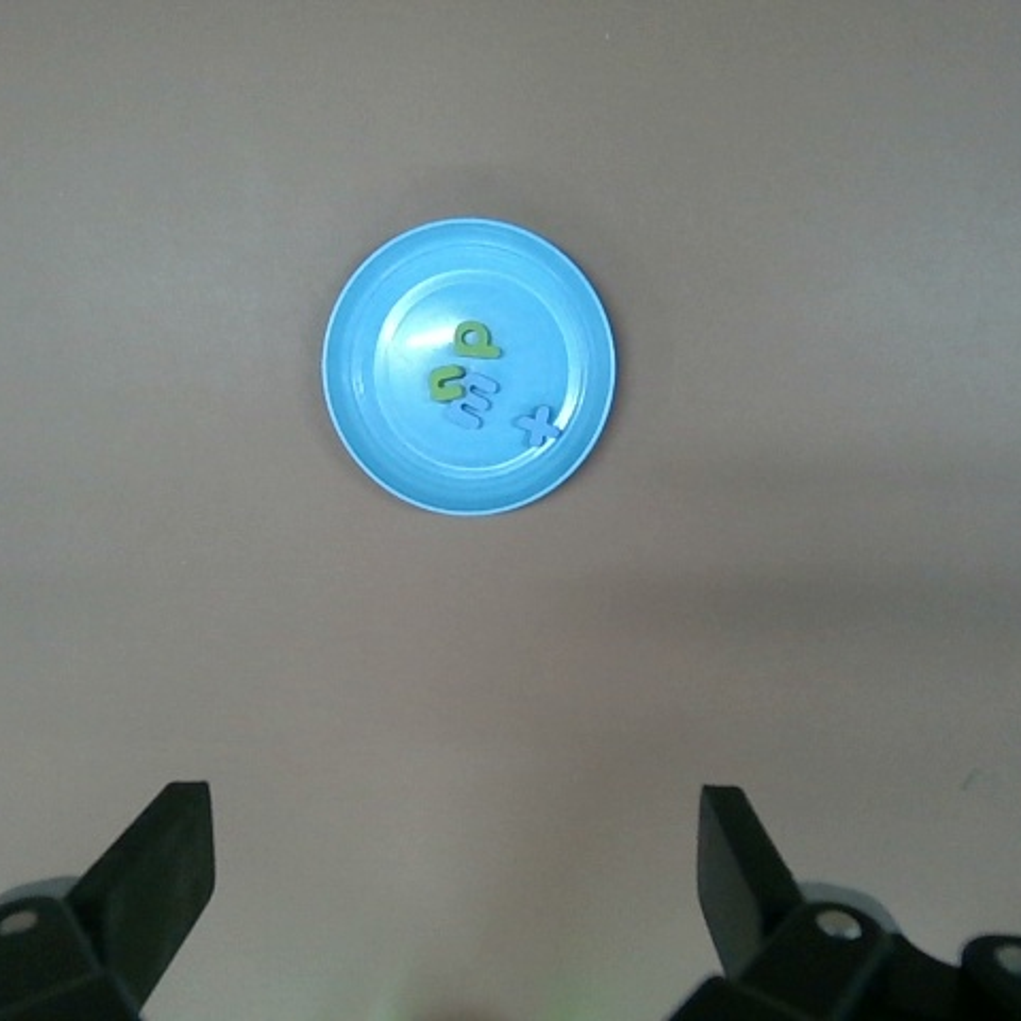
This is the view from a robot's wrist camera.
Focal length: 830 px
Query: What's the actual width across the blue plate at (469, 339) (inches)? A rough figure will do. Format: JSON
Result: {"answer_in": 8}
